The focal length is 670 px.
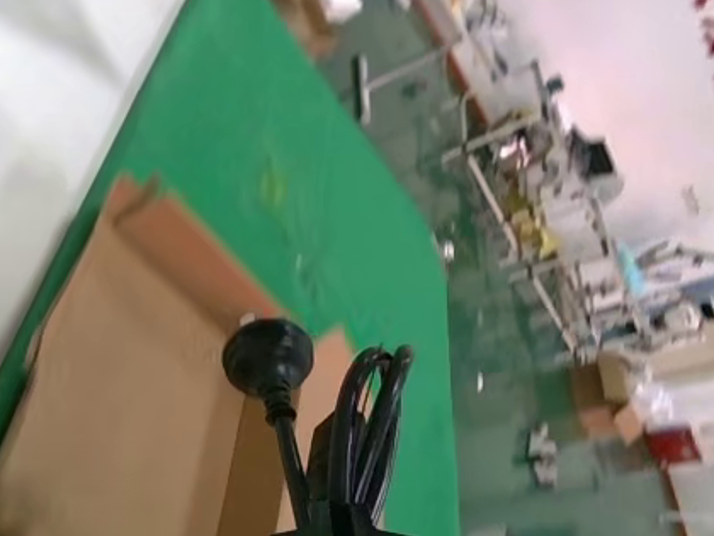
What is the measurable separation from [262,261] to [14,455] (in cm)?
35.2

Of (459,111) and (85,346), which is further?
(459,111)

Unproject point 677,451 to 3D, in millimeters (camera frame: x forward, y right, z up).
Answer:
(6612, 3058, -1766)

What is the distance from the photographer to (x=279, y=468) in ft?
1.53

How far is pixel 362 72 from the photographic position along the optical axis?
3589 millimetres

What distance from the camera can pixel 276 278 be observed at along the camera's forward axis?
2.082 ft

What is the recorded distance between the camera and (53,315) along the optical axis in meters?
0.34

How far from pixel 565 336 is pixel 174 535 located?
5430 millimetres

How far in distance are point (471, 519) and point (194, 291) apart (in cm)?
270.4

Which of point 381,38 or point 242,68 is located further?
point 381,38

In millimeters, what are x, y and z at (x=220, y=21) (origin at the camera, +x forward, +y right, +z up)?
(707, -147, 264)

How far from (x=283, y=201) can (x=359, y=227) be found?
0.17m

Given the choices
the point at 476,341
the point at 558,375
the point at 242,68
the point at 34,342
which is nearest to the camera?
the point at 34,342

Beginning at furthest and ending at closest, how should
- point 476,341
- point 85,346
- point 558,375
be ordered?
point 558,375
point 476,341
point 85,346

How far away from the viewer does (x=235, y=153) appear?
0.65 meters

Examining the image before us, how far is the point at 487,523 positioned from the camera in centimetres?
302.0

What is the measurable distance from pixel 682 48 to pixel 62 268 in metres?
5.58

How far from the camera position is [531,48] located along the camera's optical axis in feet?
16.99

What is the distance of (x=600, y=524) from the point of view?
4.67 metres

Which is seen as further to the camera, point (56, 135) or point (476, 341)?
point (476, 341)

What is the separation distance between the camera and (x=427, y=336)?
93.4 cm

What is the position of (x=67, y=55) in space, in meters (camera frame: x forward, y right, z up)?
(0.490, -0.220, 0.162)

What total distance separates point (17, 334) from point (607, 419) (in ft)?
17.82
